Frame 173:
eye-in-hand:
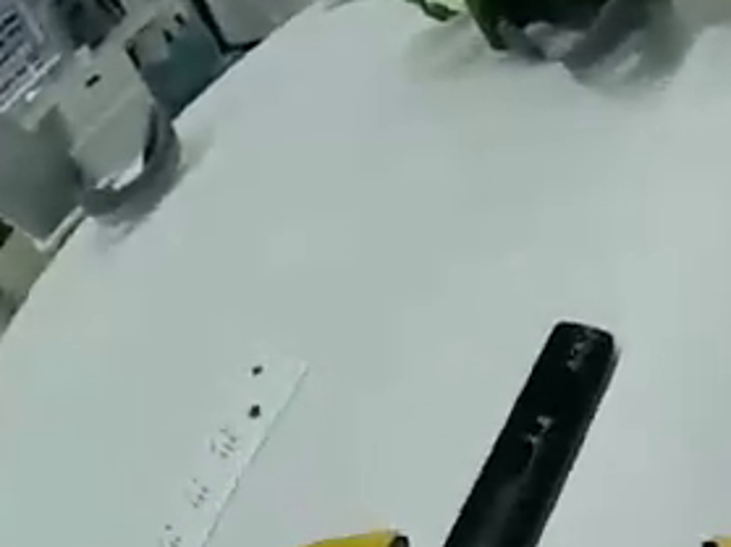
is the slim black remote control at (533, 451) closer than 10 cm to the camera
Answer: No.
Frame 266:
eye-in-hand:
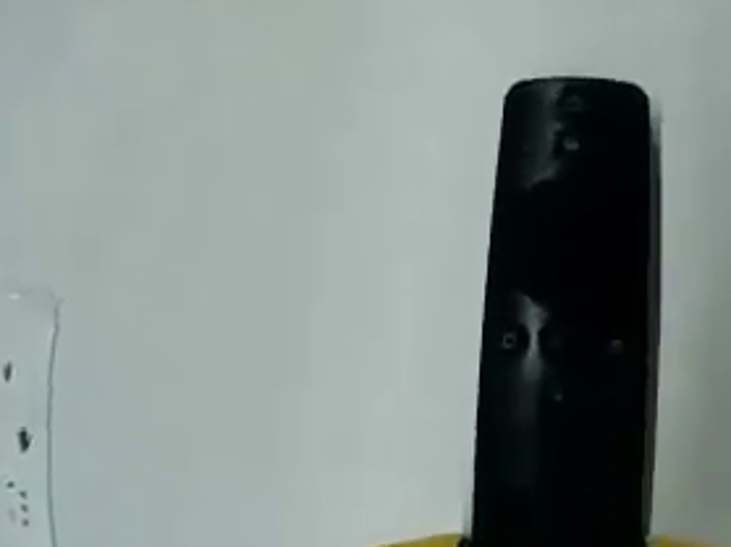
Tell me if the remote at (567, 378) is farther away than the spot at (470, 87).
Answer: No.
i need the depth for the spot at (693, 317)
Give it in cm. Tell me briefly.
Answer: Close to 12 cm.
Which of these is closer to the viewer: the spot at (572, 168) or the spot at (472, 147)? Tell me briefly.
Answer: It's the spot at (572, 168).
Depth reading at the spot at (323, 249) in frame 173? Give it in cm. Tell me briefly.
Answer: 47 cm or so.
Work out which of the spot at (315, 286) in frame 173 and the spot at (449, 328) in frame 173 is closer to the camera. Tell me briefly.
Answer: The spot at (449, 328) in frame 173 is closest.
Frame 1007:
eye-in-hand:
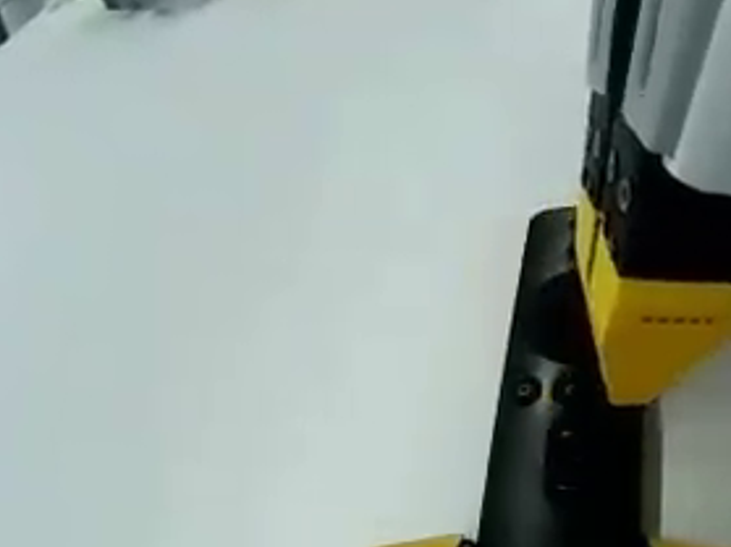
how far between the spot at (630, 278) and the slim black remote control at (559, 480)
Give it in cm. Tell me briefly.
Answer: It's about 5 cm.
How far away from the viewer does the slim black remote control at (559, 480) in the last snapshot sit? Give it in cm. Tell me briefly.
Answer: It's about 11 cm away.
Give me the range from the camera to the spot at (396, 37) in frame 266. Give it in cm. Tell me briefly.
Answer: Roughly 18 cm.
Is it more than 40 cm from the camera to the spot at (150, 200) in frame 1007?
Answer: No.
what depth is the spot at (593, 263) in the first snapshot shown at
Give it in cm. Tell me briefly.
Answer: Roughly 33 cm.
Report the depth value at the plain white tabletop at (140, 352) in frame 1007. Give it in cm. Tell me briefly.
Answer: Depth: 20 cm.
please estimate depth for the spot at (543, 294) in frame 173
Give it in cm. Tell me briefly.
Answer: 33 cm.
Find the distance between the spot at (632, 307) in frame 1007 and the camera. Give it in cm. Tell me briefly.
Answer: The camera is 9 cm from the spot at (632, 307) in frame 1007.
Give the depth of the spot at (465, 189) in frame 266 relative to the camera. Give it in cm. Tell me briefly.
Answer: Around 15 cm.
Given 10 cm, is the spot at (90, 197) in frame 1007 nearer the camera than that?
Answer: No.
